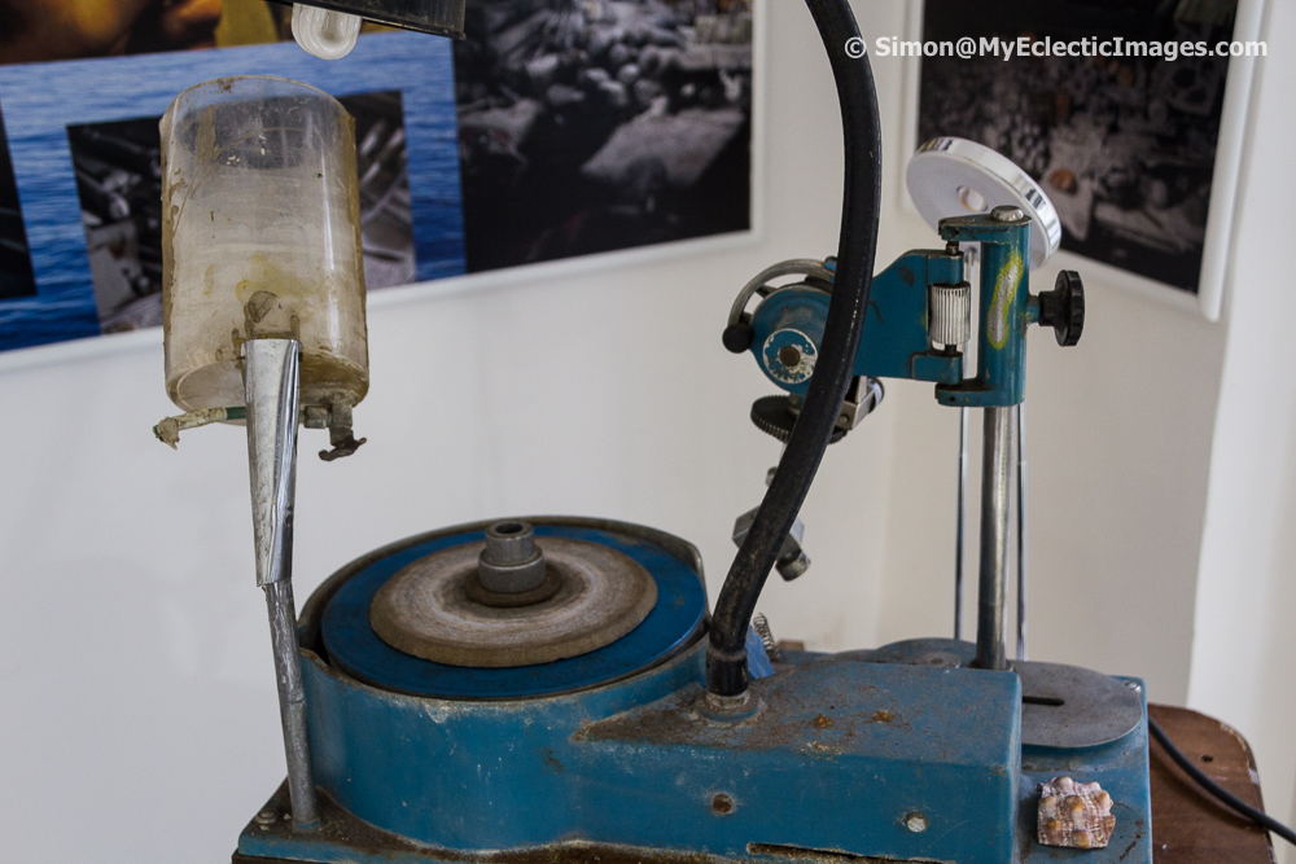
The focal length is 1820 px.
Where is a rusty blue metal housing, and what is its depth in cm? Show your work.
Position in the image: (911, 321)
Edges: (753, 347), (1036, 301)
Size in pixels = √((1036 - 753)² + (347 - 301)²) = 287 px
Physical size ≈ 15.1 cm
Depth = focal length · physical size / size in pixels = 1820 · 15.1 / 287 = 95.8 cm
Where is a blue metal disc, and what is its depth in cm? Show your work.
Position in the image: (512, 680)
Edges: (325, 644), (704, 613)
Size in pixels = √((704 - 325)² + (644 - 613)²) = 380 px
Physical size ≈ 19.8 cm
Depth = focal length · physical size / size in pixels = 1820 · 19.8 / 380 = 94.8 cm
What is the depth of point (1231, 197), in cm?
119.4
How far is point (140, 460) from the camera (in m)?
1.340
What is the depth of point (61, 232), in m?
1.238
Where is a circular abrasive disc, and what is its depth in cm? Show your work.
Position in the image: (512, 630)
Edges: (370, 619), (655, 596)
Size in pixels = √((655 - 370)² + (619 - 596)²) = 286 px
Physical size ≈ 15.2 cm
Depth = focal length · physical size / size in pixels = 1820 · 15.2 / 286 = 96.7 cm
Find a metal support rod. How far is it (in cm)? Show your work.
Position in the image: (279, 538)
Edges: (263, 340), (298, 825)
Size in pixels = √((298 - 263)² + (825 - 340)²) = 486 px
Physical size ≈ 23.6 cm
Depth = focal length · physical size / size in pixels = 1820 · 23.6 / 486 = 88.4 cm
